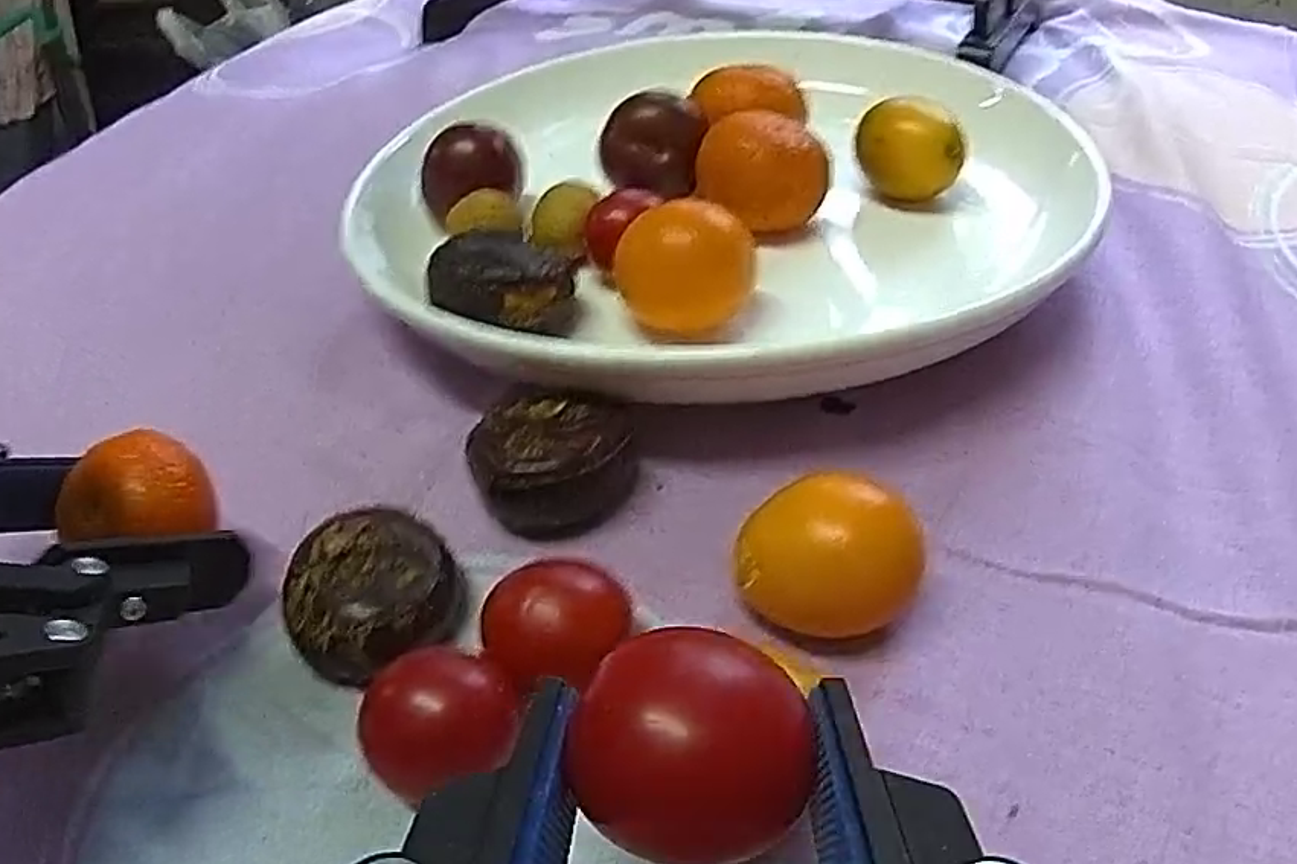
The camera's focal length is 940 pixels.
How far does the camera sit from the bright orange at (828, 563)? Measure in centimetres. 18.3
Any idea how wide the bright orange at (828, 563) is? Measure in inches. 1.5
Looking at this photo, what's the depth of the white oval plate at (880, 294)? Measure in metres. 0.277
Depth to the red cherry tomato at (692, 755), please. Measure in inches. 4.1
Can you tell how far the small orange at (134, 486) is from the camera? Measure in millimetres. 187
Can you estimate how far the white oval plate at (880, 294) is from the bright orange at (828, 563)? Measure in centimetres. 12.1
